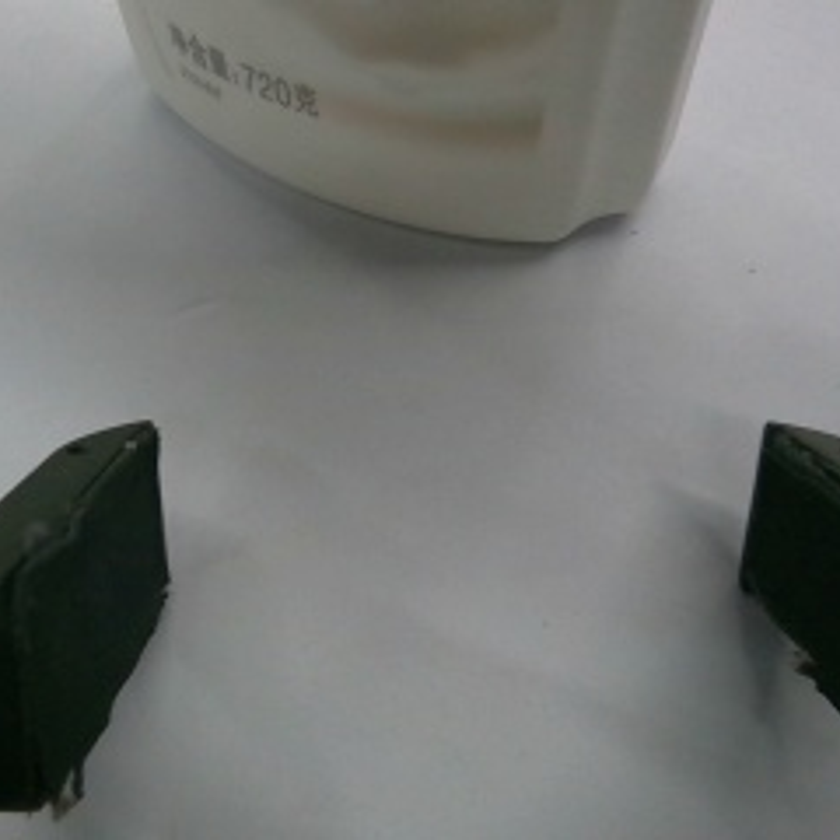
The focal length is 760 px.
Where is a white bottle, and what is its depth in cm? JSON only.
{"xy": [467, 117], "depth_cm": 10.3}
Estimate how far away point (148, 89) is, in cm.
15.0
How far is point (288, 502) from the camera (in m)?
0.110
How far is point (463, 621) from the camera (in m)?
0.102
